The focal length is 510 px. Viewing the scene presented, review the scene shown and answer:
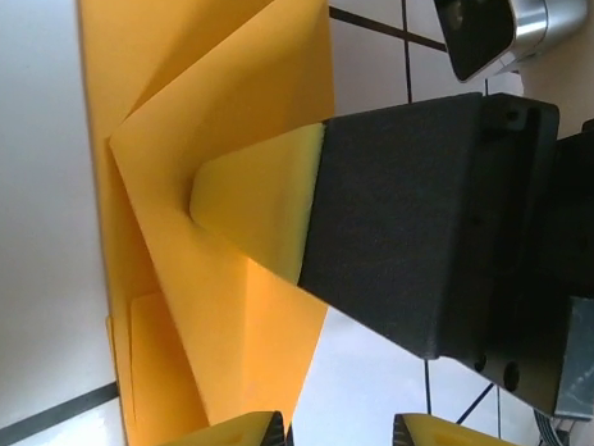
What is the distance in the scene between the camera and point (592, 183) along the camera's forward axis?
11.0 cm

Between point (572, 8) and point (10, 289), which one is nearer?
point (10, 289)

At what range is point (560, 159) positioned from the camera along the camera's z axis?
0.393 feet

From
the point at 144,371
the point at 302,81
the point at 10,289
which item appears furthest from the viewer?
the point at 302,81

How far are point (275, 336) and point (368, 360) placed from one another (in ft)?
0.196

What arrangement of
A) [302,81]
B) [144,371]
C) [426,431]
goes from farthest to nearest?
[302,81]
[144,371]
[426,431]

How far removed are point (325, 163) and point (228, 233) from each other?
0.096 ft

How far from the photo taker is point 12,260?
102mm

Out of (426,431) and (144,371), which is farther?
(144,371)

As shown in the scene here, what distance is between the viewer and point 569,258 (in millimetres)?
100

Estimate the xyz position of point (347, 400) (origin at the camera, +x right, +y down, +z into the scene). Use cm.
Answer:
(1.9, 6.8, 18.9)

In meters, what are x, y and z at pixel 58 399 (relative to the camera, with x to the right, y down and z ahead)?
(-0.050, 0.037, 0.108)

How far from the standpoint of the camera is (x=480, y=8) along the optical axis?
143 mm

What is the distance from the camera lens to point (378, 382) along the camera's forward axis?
0.206 m

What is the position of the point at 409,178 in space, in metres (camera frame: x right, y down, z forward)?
(0.024, -0.009, 0.107)

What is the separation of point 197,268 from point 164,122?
0.037m

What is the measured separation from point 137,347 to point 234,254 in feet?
0.120

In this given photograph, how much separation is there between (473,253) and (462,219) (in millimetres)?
10

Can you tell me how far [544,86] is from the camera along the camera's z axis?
0.143m

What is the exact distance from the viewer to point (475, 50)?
5.97 inches

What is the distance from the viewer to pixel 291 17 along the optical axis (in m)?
0.161

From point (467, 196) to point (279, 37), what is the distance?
0.082 m

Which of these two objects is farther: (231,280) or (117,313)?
(231,280)
